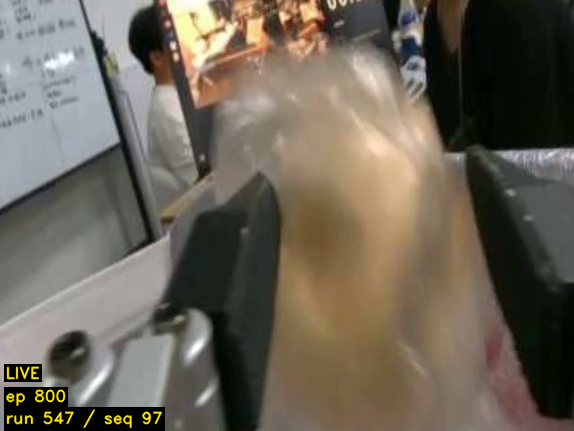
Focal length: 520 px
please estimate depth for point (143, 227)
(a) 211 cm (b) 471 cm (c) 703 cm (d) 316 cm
(d) 316 cm
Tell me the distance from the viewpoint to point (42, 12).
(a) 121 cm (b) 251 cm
(b) 251 cm
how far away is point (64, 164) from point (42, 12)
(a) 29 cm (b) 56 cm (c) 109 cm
(b) 56 cm
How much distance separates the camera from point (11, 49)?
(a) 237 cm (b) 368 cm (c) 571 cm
(a) 237 cm
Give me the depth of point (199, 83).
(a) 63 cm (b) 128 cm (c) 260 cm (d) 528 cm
(b) 128 cm
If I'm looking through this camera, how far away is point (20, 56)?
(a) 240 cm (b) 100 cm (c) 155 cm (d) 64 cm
(a) 240 cm
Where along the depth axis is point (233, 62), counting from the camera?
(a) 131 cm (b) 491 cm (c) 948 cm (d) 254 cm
(a) 131 cm
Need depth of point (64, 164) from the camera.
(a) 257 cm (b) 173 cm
(a) 257 cm
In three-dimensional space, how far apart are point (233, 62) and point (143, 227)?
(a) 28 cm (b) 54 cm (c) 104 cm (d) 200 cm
(d) 200 cm
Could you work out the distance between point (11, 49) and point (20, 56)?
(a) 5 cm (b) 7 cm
(a) 5 cm
